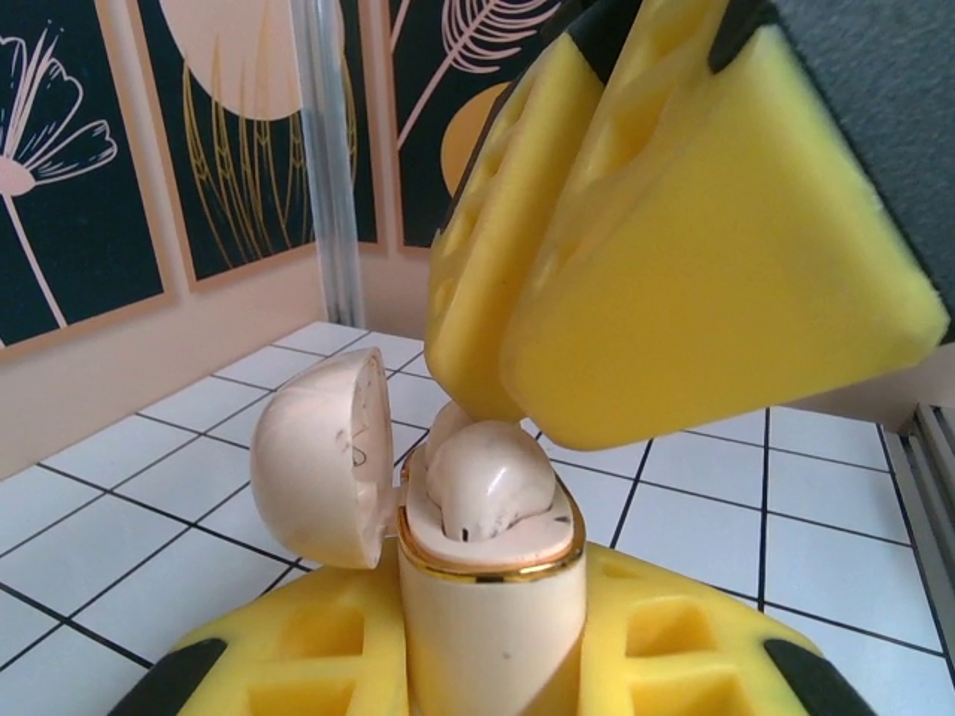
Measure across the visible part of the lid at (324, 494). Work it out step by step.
Actual size ~ 2.2 cm
Edges: (312, 369), (332, 565)
Size in pixels = sqrt((332 - 312)**2 + (565 - 369)**2) = 197 px
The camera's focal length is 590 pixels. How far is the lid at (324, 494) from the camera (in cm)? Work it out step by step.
Distance = focal length * actual size / size in pixels = 590 * 2.2 / 197 = 6.6 cm
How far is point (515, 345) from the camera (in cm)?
6.1
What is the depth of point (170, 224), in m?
0.619
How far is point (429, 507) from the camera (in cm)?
6.8
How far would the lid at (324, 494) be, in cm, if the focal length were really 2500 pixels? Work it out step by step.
Distance = focal length * actual size / size in pixels = 2500 * 2.2 / 197 = 27.9 cm
